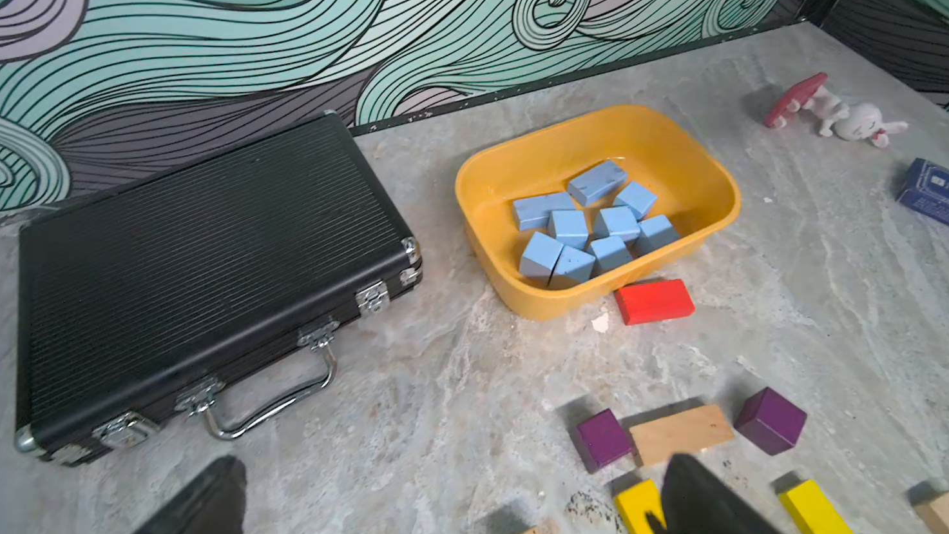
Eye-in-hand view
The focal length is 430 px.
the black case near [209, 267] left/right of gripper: Left.
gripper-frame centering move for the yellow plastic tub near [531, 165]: Right by 9 centimetres, down by 7 centimetres.
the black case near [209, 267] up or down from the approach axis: Down.
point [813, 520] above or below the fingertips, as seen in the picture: Below.
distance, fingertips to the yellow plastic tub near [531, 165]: 40 centimetres.
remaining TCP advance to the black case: 24 centimetres.
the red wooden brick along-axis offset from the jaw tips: 25 centimetres.
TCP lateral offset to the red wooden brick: Right by 18 centimetres.
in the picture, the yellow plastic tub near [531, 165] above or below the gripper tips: Above.
